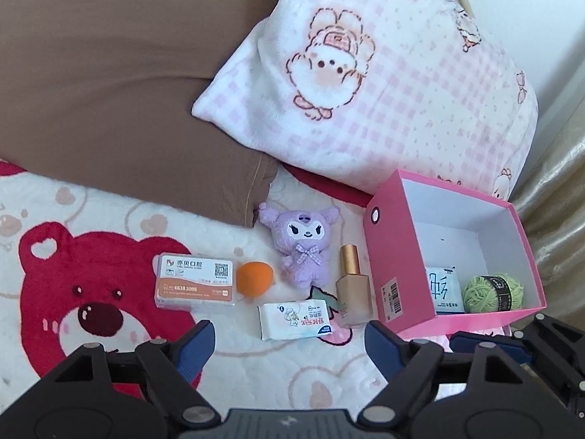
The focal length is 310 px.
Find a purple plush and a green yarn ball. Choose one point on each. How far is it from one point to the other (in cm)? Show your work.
Purple plush: at (300, 235), depth ≈ 37.4 cm
Green yarn ball: at (479, 296), depth ≈ 40.3 cm
Offset in the image plane ≈ 29.3 cm
Depth offset = 40.3 - 37.4 = 2.9 cm
Total distance = sqrt(offset in the image plane^2 + depth offset^2) = sqrt(29.3^2 + 2.9^2) = 29.4 cm
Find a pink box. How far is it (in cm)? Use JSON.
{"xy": [410, 242], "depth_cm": 34.2}
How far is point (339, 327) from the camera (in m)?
0.375
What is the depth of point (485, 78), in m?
0.386
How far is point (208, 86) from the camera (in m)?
0.318
